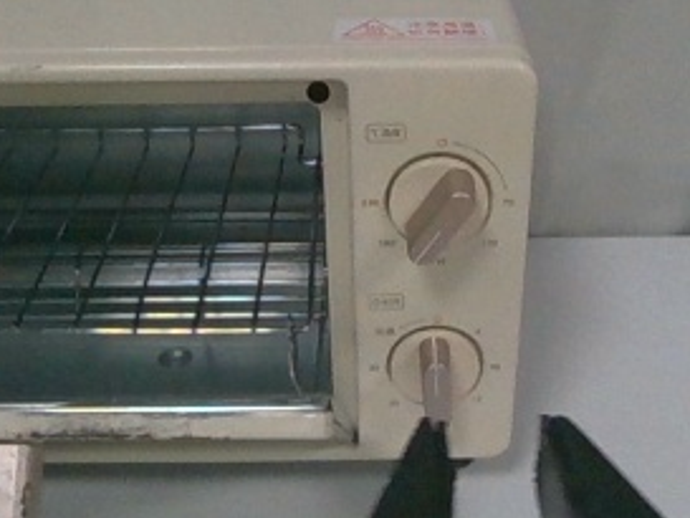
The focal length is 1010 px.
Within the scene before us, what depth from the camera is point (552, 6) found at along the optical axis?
0.522m

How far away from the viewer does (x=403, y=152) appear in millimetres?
345

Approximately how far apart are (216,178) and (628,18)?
0.241m

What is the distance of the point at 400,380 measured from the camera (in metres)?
0.400

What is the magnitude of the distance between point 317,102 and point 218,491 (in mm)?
198

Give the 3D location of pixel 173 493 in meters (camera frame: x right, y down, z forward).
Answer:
(-0.076, 0.104, 0.453)

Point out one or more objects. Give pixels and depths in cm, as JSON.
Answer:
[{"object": "knobs", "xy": [441, 208], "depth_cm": 34.6}]

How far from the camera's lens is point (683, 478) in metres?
0.455

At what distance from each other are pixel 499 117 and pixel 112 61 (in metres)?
0.130

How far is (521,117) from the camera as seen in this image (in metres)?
0.336

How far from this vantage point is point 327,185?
0.357 meters

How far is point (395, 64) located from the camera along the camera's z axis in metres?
0.329

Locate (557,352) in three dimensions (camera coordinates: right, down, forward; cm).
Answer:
(11.2, 4.9, 52.9)

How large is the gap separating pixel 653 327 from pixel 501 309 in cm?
19.7

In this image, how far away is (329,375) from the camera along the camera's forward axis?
1.456 feet
